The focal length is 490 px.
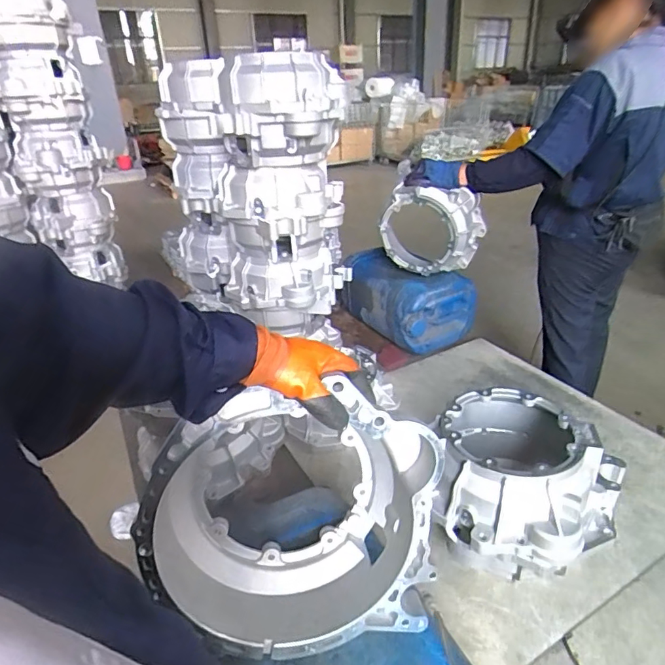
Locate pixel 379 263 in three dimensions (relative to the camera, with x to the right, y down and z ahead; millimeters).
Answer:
(166, -245, 1720)

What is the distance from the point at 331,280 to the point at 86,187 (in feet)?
4.248

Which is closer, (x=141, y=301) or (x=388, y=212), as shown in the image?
(x=141, y=301)

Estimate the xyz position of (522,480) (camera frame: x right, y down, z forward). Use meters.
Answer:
(0.307, 0.238, 0.782)

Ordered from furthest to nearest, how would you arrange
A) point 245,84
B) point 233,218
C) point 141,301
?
point 233,218, point 245,84, point 141,301

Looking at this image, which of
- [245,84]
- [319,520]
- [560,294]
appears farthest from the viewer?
[560,294]

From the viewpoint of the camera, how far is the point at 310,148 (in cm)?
124.5

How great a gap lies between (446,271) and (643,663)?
1.091 meters

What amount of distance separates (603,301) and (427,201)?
0.668 meters

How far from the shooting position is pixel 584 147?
3.905 ft

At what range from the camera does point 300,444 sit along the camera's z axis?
1.261m

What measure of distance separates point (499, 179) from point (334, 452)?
0.853 m

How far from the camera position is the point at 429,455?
55.5 centimetres

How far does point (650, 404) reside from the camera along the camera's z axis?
198.1cm

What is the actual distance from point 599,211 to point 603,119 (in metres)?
0.214

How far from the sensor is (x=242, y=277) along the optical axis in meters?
1.423

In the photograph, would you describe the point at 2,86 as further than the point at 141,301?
Yes

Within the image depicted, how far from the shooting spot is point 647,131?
106.8 cm

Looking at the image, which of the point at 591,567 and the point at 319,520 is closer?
the point at 319,520

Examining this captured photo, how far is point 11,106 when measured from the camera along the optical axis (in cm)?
188.9

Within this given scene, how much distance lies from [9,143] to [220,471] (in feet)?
5.688

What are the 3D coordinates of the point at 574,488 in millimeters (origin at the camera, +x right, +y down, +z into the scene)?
(398, 257, 798)

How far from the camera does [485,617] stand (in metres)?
0.842
